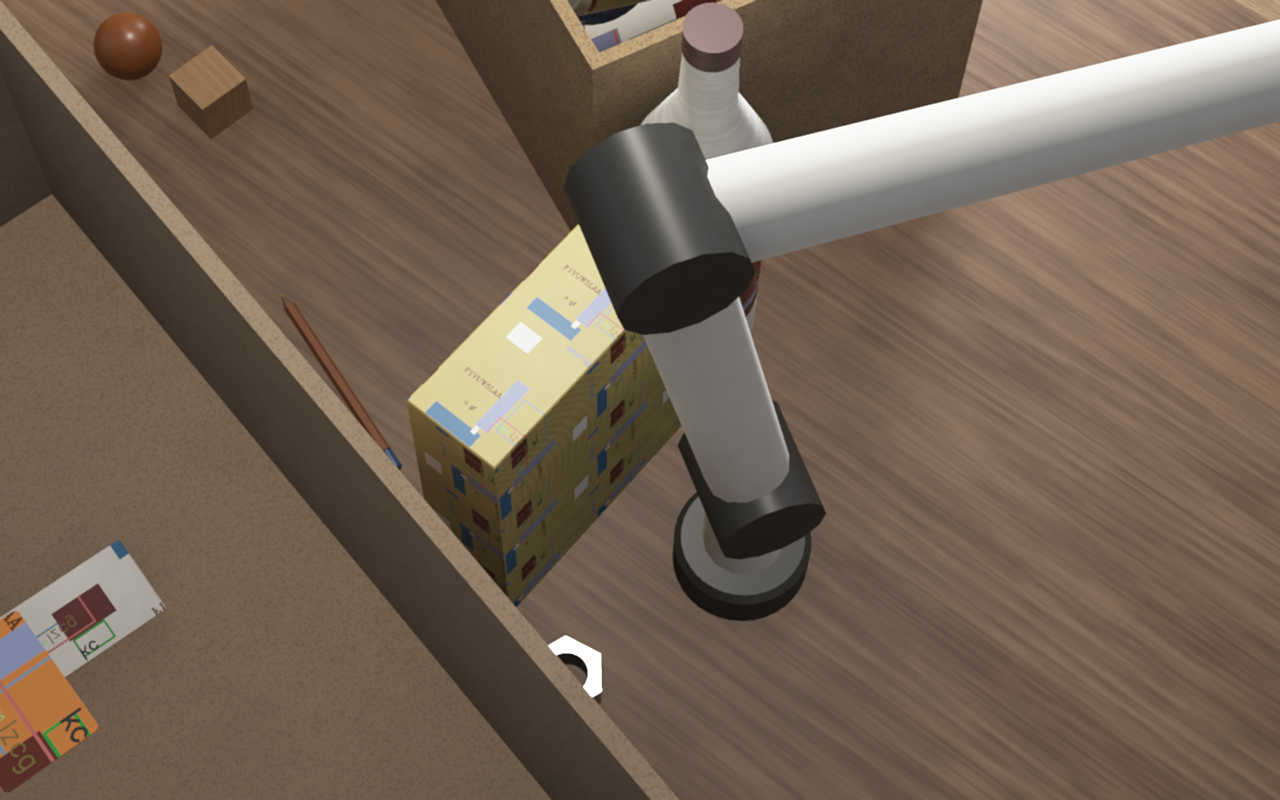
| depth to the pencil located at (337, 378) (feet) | 4.5 |
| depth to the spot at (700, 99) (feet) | 3.8 |
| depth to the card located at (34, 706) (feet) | 3.7 |
